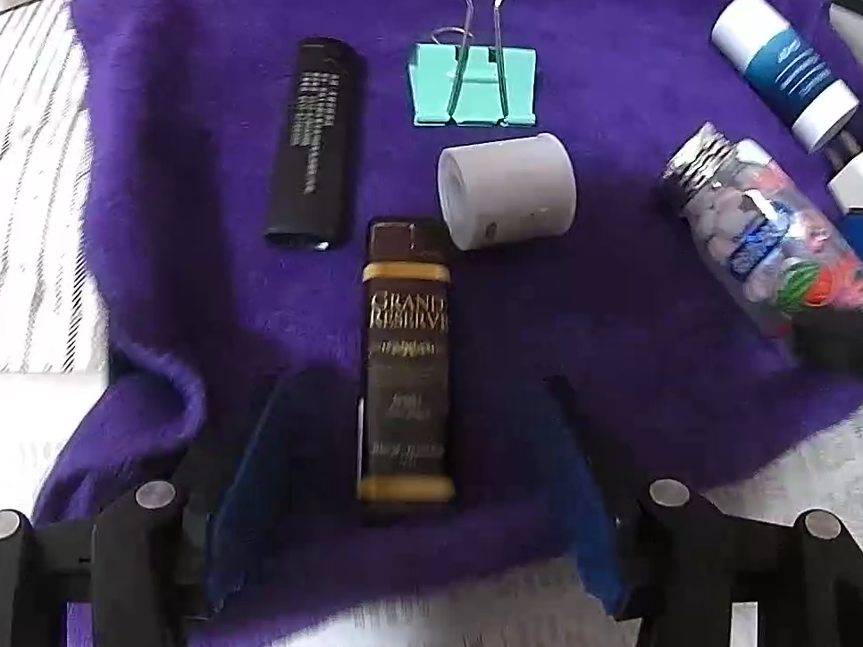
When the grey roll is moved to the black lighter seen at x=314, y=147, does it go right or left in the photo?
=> left
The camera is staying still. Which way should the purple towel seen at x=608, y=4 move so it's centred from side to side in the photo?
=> left
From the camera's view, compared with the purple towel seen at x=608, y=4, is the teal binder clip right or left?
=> left
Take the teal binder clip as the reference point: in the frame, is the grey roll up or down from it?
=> down
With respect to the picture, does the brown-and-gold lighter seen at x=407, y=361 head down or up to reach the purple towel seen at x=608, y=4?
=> up
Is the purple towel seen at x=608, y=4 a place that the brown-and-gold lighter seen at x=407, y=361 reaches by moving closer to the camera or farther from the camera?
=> farther
